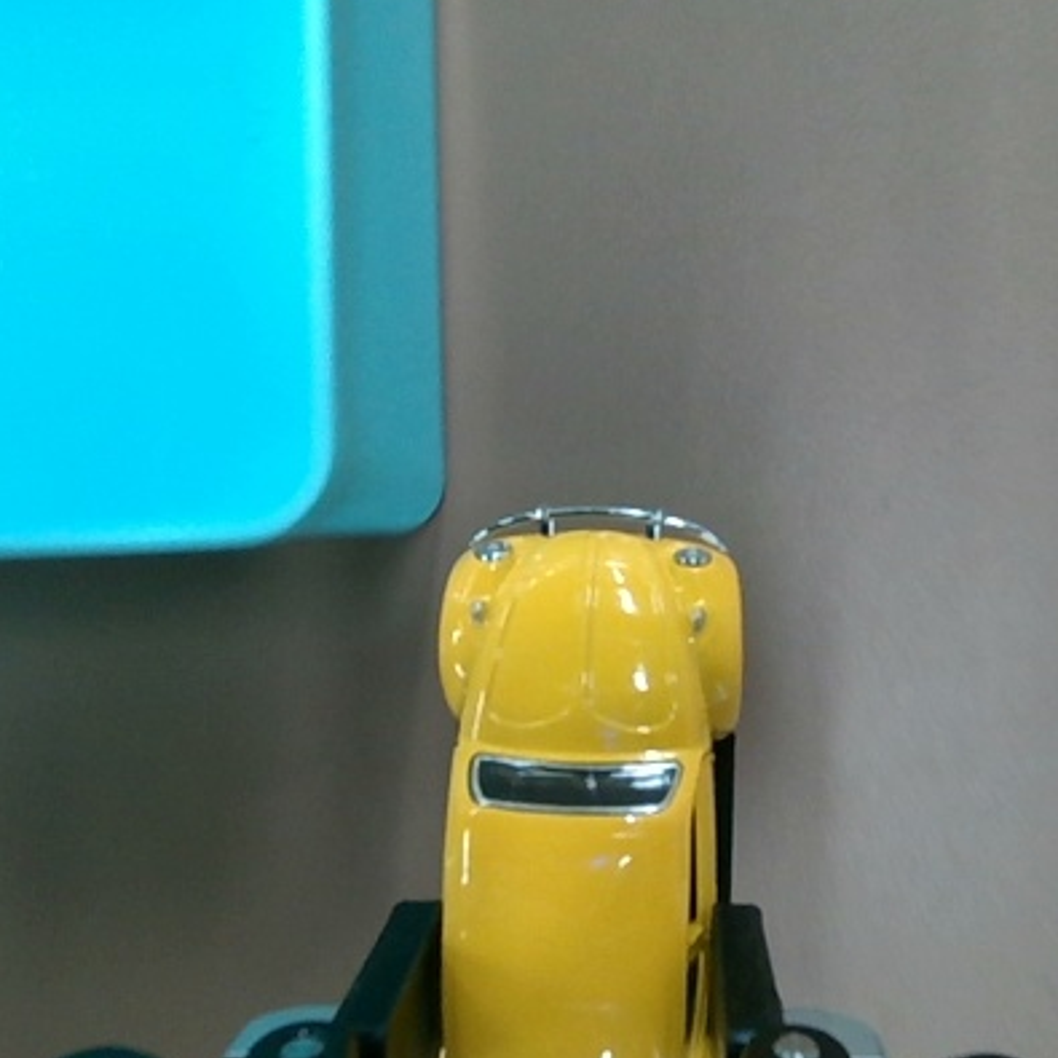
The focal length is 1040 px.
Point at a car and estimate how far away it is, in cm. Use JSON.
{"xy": [587, 802], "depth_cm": 14.4}
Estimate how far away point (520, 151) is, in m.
0.275
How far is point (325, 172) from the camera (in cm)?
17.2
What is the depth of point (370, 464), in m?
0.197
